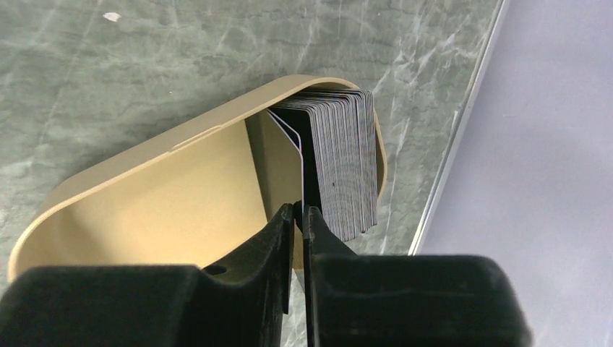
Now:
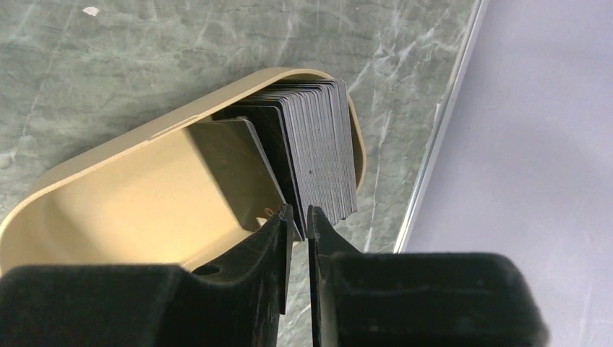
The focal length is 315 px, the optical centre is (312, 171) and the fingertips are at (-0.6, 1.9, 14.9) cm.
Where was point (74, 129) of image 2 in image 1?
[90, 137]
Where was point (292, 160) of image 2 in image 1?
[316, 172]
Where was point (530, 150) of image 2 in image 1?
[548, 159]
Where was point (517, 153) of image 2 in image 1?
[535, 162]
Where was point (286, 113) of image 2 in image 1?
[313, 123]
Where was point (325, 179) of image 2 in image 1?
[347, 192]
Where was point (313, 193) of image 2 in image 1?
[335, 207]
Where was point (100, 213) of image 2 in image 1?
[116, 224]
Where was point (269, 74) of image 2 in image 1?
[293, 82]
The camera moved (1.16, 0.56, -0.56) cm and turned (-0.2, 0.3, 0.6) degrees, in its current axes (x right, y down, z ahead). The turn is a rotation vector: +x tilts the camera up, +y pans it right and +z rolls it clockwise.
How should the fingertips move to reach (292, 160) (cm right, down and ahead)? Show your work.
Match in image 1: (316, 172)
Lens distortion: small
Without the rotation = (316, 172) rotated by (0.2, -0.3, -0.6) degrees = (314, 171)
Shift in x = 314 - 292 = 22 px
Pixels from centre = 314 - 312 = 2 px
Depth = (focal length * move right - pixels from centre * move ahead) / shift = (315 * 1.16 - 2 * (-0.56)) / 22 = (365.4 - (-1.12)) / 22 = 366.52 / 22 = 16.7 cm
Right of the camera = (x - centre x) * depth / focal length = (292 - 312) * 16.7 / 315 = -1.1 cm
Down from the camera = (y - centre y) * depth / focal length = (160 - 171) * 16.7 / 315 = -0.6 cm
From the fingertips = (right, down, depth) - fingertips = (-1.1, -0.6, 16.7) - (-0.6, 1.9, 14.9) = (-0.5, -2.5, 1.8) cm
Is that point where the fingertips would close? no
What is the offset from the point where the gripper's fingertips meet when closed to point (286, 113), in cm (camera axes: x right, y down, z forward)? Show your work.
Match in image 1: (313, 123)
Lens distortion: small
Without the rotation = (313, 123) rotated by (0.2, -0.3, -0.6) degrees = (311, 122)
Shift in x = 311 - 286 = 25 px
Pixels from centre = 311 - 312 = -1 px
Depth = (focal length * move right - pixels from centre * move ahead) / shift = (315 * 1.16 - (-1) * (-0.56)) / 25 = (365.4 - 0.56) / 25 = 364.84 / 25 = 14.6 cm
Right of the camera = (x - centre x) * depth / focal length = (286 - 312) * 14.6 / 315 = -1.2 cm
Down from the camera = (y - centre y) * depth / focal length = (113 - 171) * 14.6 / 315 = -2.7 cm
From the fingertips = (right, down, depth) - fingertips = (-1.2, -2.7, 14.6) - (-0.6, 1.9, 14.9) = (-0.6, -4.6, -0.3) cm
Is that point where the fingertips would close? no
